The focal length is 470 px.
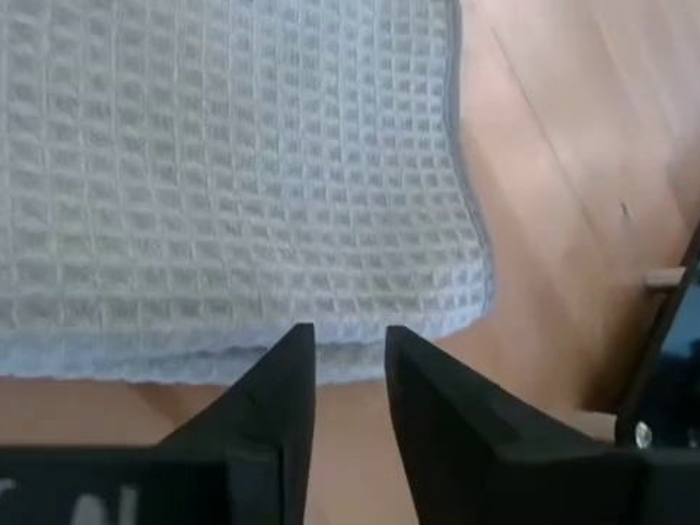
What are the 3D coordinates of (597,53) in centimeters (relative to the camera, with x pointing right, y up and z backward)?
(13.9, 11.8, -27.8)

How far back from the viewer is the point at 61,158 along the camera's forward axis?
0.340 ft

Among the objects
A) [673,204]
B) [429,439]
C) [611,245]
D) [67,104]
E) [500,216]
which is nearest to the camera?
[429,439]

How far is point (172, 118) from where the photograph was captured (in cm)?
12.1

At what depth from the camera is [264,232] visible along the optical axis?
5.10 inches

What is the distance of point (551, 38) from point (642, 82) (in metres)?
0.097

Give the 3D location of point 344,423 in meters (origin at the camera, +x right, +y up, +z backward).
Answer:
(-0.002, -0.051, -0.150)

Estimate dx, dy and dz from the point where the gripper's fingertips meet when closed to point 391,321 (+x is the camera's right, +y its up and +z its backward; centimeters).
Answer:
(1.0, 0.1, -3.2)

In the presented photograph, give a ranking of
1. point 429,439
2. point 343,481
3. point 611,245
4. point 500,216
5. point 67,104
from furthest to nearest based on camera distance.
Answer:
point 611,245 > point 500,216 > point 343,481 > point 67,104 > point 429,439

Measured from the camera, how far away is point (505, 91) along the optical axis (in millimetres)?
222

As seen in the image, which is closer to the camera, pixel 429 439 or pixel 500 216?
pixel 429 439

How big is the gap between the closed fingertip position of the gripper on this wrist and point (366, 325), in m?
0.027

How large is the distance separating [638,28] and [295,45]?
10.82 inches

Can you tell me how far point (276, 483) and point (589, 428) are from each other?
0.203 metres

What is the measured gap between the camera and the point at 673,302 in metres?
0.251

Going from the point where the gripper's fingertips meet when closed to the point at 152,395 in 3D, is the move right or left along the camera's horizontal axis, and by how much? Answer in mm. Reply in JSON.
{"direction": "left", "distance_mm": 52}

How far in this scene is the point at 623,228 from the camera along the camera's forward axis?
0.886 feet

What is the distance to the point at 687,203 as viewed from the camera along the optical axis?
32.6cm

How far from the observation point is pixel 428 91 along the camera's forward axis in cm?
17.6

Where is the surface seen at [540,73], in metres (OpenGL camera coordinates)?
(0.093, 0.093, -0.241)

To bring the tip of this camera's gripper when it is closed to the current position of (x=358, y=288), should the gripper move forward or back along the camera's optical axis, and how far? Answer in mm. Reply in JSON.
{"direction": "forward", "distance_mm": 29}

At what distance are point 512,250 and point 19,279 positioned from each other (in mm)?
181

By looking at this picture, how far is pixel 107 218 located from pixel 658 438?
0.230m

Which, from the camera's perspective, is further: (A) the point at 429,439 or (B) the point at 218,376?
(B) the point at 218,376

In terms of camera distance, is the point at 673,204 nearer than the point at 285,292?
No

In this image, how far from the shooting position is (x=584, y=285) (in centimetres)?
23.9
